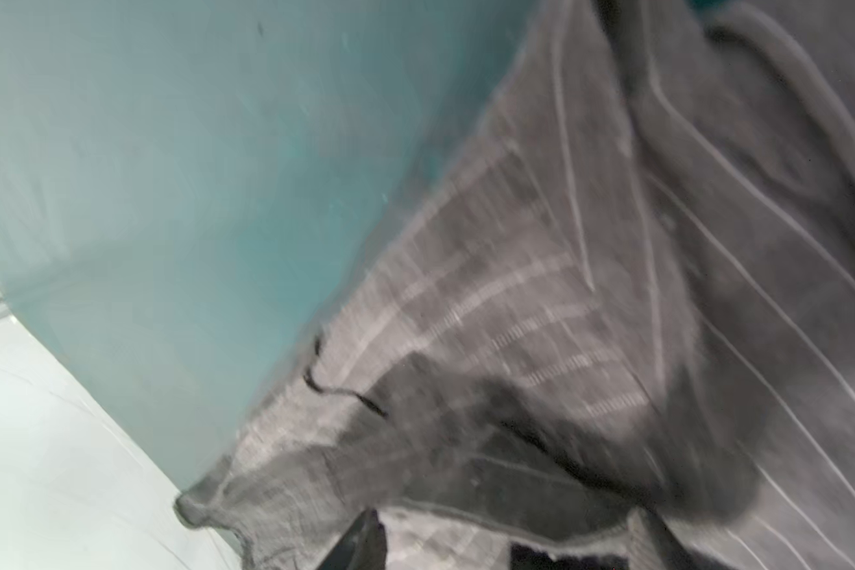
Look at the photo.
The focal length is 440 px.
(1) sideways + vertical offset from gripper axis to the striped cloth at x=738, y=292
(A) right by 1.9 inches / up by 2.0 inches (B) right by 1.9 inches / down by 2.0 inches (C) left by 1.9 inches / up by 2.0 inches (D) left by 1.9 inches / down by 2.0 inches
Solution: A
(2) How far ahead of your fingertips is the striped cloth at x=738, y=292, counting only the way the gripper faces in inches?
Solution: 0.4 inches
